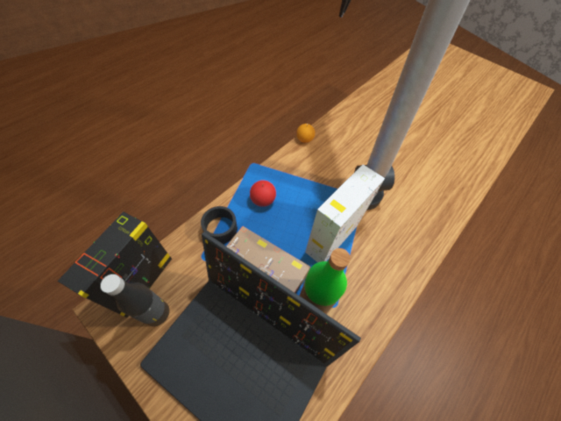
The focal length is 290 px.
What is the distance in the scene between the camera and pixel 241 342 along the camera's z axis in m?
0.631

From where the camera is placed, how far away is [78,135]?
1775mm

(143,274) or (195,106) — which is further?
(195,106)

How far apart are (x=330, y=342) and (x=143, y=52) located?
2.577 metres

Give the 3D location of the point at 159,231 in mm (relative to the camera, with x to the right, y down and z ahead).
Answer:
(-620, 110, 1458)

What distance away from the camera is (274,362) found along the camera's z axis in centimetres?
61.3

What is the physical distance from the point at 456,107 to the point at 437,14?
0.785 meters

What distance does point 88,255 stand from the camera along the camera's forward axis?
531mm

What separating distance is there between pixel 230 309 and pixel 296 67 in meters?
2.087

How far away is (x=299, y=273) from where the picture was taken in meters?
0.663

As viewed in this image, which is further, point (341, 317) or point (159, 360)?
point (341, 317)

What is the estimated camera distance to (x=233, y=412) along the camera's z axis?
56.6cm

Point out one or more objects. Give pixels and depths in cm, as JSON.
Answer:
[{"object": "laptop", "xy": [245, 346], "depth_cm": 62.8}, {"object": "box", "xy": [342, 212], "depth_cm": 57.4}, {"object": "bottle", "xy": [137, 300], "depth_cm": 52.6}]

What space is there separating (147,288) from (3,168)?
1733 mm

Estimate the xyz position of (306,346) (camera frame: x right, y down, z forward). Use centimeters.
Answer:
(5.5, 28.6, 60.3)

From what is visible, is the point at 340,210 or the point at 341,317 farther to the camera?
the point at 341,317

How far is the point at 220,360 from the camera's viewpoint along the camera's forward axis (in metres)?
0.611

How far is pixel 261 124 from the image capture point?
6.228 ft
